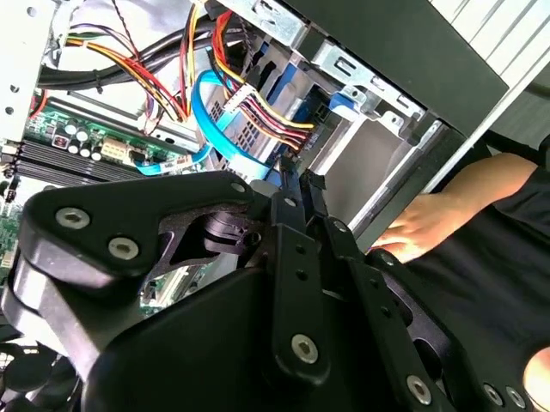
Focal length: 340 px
> Which has the larger depth value, the point at (76, 339) or the point at (245, 230)?
the point at (245, 230)
> I want the one farther from the camera, the point at (184, 346) or the point at (52, 12).
the point at (52, 12)
> Find the depth of the point at (95, 328). Roughly is fine.
63 millimetres
> Work out how far the point at (108, 324) is from the point at (245, 230). Roughly is fine.
54 millimetres
> Quick sanity check: the point at (108, 324) more than 90 millimetres out from the camera?
no
> How far away does the point at (61, 245) sit from the point where this was shot? Roughly is fine.
63 millimetres
